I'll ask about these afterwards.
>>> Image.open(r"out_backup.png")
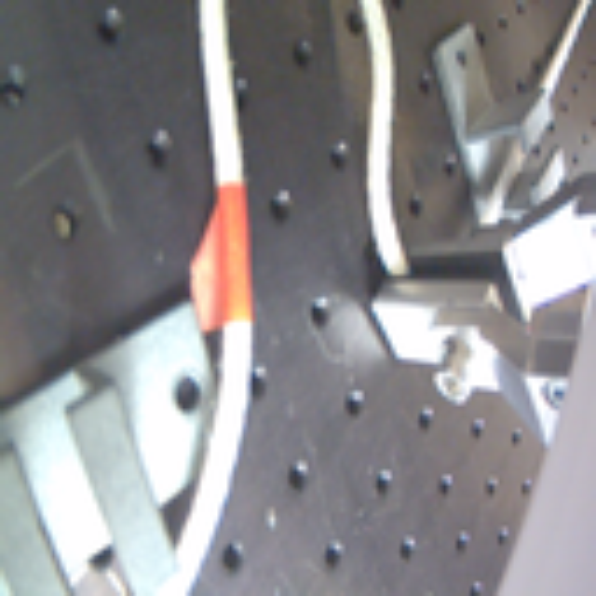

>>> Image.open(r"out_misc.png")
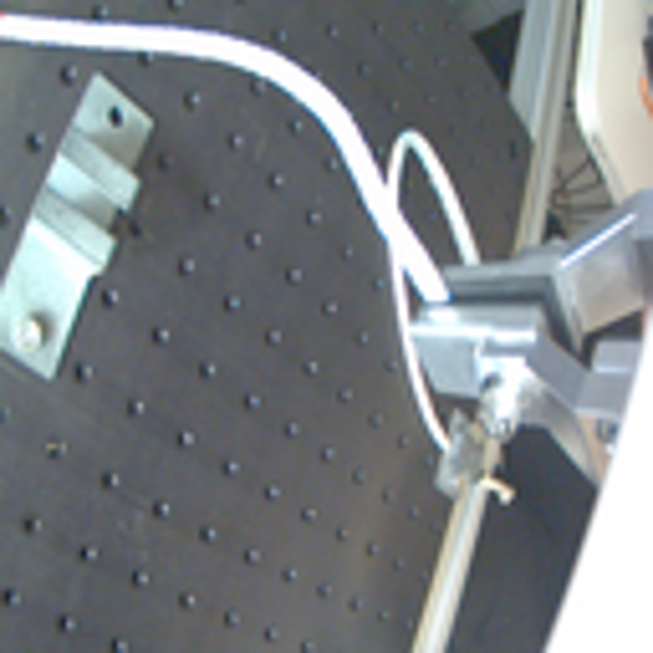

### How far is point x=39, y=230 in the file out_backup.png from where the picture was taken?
Close to 92 mm.

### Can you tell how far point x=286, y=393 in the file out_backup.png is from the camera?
Its depth is about 128 mm.

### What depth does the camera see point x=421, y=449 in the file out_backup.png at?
That's 162 mm.

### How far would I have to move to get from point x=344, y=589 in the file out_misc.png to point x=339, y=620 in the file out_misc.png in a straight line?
Close to 14 mm.

